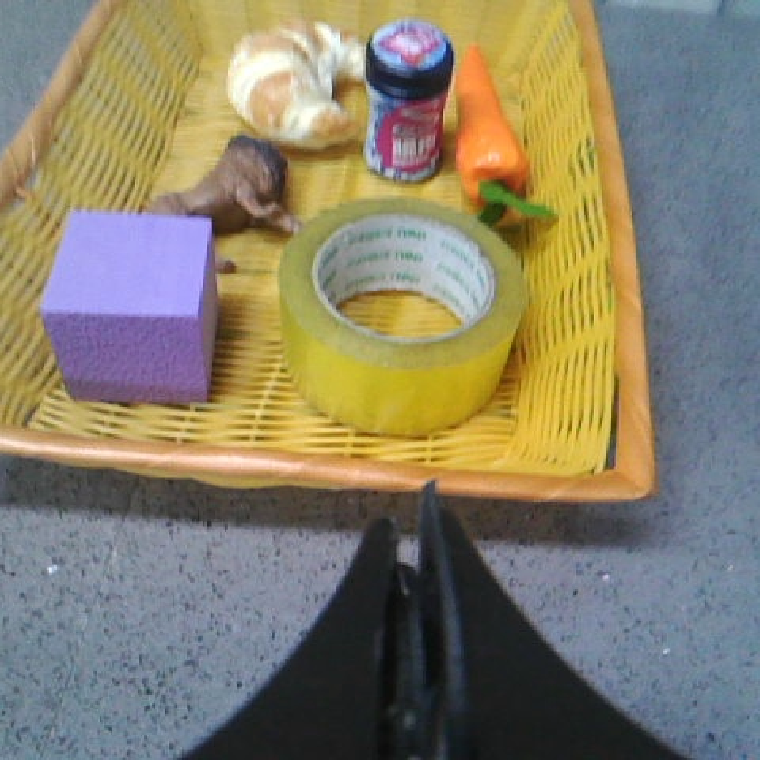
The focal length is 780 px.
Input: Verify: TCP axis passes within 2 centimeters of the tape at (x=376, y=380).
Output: no
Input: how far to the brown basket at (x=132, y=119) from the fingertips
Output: 40.7 centimeters
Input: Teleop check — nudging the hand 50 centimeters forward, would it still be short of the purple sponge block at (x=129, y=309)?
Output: no
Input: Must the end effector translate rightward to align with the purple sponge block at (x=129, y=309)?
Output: no
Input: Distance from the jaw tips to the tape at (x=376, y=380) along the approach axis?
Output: 19.7 centimeters
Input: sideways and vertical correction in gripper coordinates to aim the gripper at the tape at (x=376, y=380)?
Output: 1.4 centimeters to the left; 4.8 centimeters down
